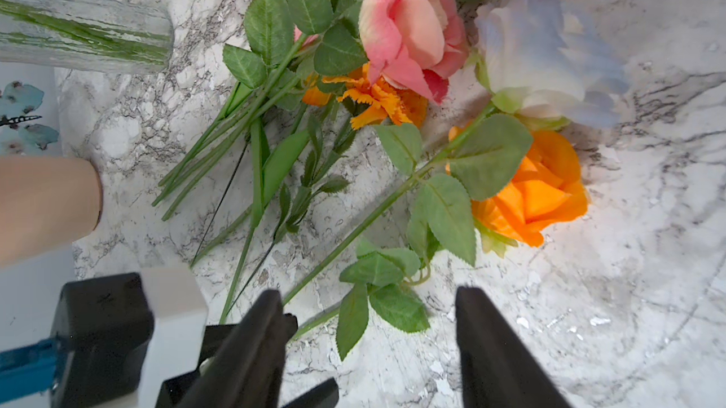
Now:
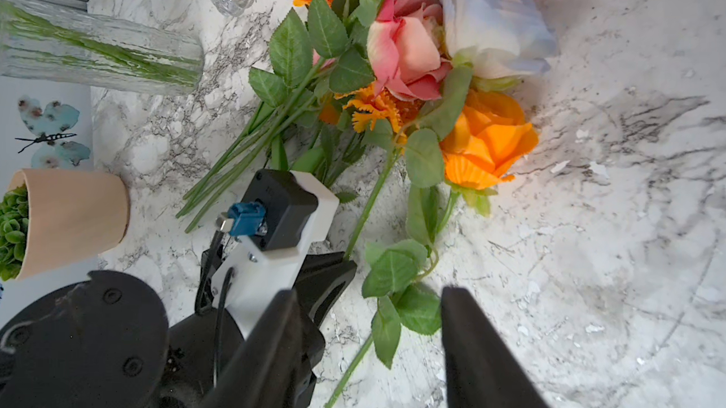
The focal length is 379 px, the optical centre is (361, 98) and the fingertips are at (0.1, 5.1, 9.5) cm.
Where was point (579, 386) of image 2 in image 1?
[582, 379]
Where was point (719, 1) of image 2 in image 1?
out of view
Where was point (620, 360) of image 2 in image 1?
[627, 354]
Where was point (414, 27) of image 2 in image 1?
[418, 6]
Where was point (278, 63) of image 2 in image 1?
[255, 39]
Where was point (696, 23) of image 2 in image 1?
out of view
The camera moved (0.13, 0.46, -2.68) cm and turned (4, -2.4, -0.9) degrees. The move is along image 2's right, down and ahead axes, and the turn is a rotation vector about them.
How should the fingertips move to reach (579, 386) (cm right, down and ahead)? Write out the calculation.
Same point in image 1: (582, 379)
Lens distortion: small
Without the rotation = (582, 379) rotated by (-4, 2.4, 0.9) degrees = (613, 435)
Shift in y = 435 − 386 = 49 px
Pixels from centre = 435 − 98 = 337 px
Depth = (focal length × move down − pixels from centre × move ahead) ÷ shift = (379 × 0.46 − 337 × (-2.68)) ÷ 49 = (174.34 − (-903.16)) ÷ 49 = 1077.5 ÷ 49 = 22.0 cm
Right of the camera ≈ 12.7 cm
Down from the camera ≈ 15.6 cm
Offset = (right, down, depth) − fingertips = (12.7, 15.6, 22.0) − (0.1, 5.1, 9.5) = (12.6, 10.5, 12.5) cm
Between the fingers? no
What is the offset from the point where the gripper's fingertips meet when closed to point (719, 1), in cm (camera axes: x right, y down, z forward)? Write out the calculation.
Same point in image 1: out of view, so can't triangulate
Depth by eye ≈ 19.6 cm
Right of the camera ≈ 18.5 cm
Down from the camera ≈ -4.7 cm
Offset = (right, down, depth) − fingertips = (18.5, -4.7, 19.6) − (0.1, 5.1, 9.5) = (18.4, -9.8, 10.1) cm
Between the fingers? no
